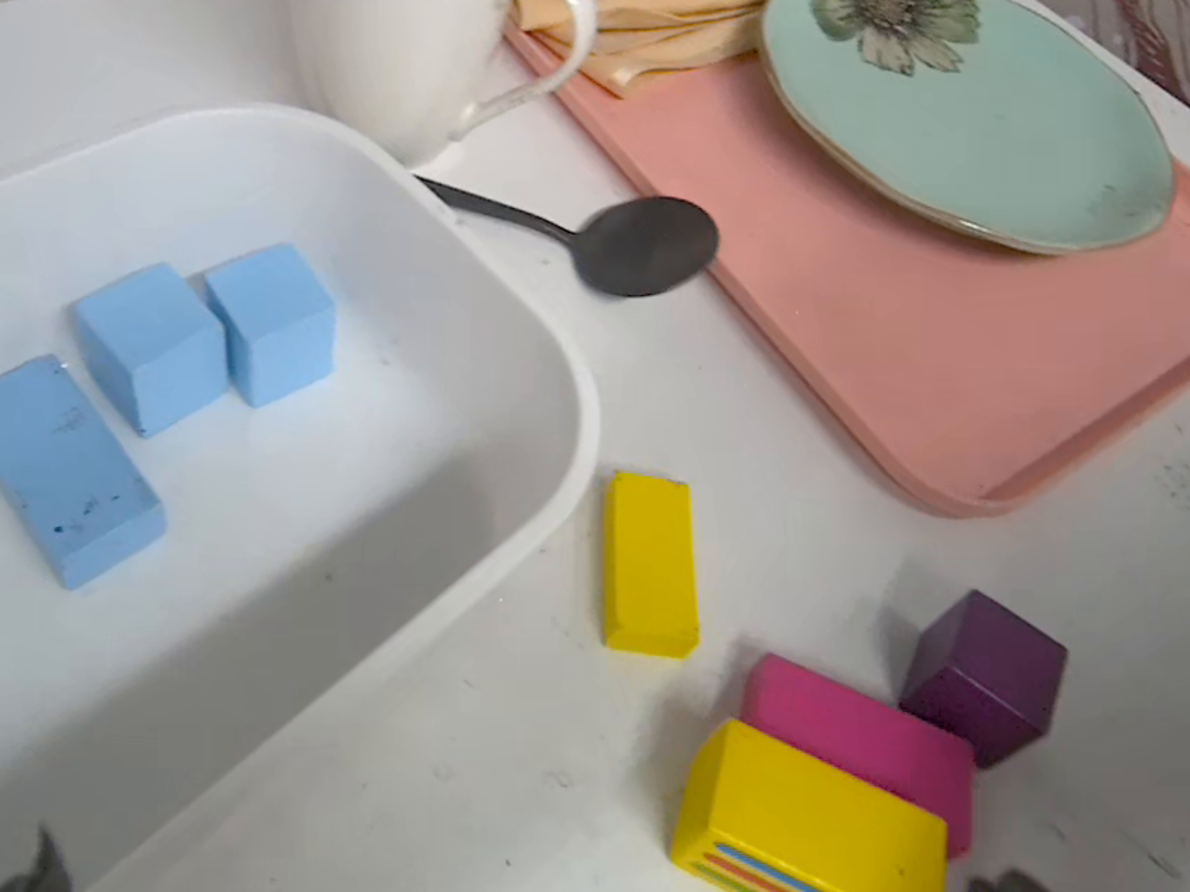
Of the blue block at pixel (x=44, y=441) and the black spoon at pixel (x=644, y=247), which has the smaller depth?
=> The blue block is closer to the camera.
Length of the blue block at pixel (x=44, y=441) (centimetres)? Round it.
=> That's around 6 centimeters.
What is the distance between the blue block at pixel (x=44, y=441) and the black spoon at pixel (x=644, y=247), measured point to point (centimetres)? Round it.
=> About 21 centimeters, straight-line.
